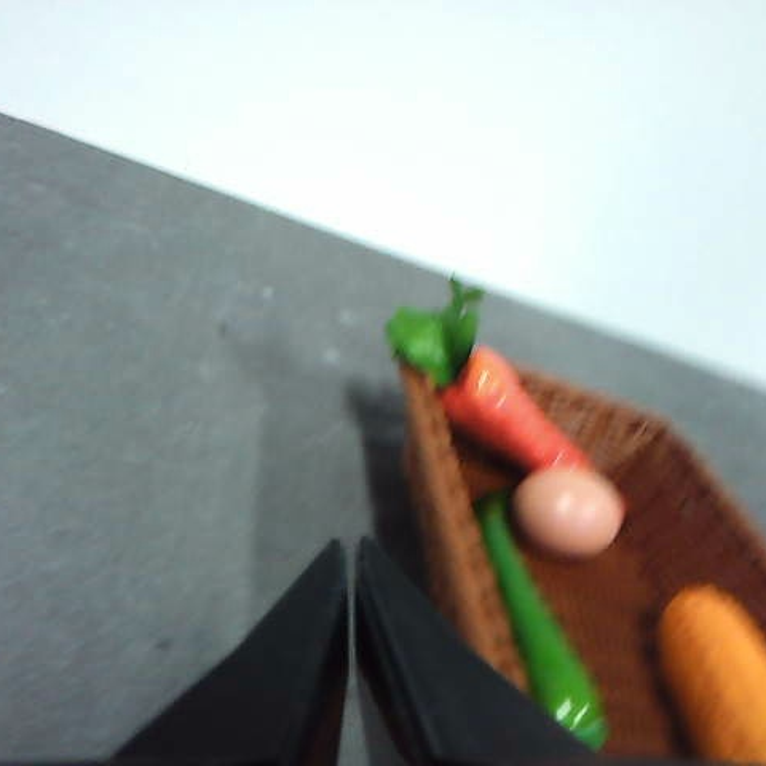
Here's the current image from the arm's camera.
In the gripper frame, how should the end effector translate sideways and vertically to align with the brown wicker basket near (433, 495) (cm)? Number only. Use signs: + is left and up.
-3.3, -8.1
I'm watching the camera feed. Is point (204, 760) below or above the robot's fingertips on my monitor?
below
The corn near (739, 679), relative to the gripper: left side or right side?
right
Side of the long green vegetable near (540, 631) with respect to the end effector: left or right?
right
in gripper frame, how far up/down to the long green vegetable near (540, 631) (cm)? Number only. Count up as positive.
-11.7
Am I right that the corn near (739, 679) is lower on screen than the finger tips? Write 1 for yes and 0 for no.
1
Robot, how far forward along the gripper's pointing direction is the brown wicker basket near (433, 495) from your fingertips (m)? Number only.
0.166
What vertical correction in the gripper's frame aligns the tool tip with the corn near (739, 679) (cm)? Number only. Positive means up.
-14.6
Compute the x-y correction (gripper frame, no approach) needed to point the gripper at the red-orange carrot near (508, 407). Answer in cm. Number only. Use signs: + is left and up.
-8.5, -8.0
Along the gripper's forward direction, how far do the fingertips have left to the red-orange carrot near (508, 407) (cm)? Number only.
26.3
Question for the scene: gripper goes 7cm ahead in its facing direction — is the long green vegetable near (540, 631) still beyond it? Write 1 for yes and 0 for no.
1
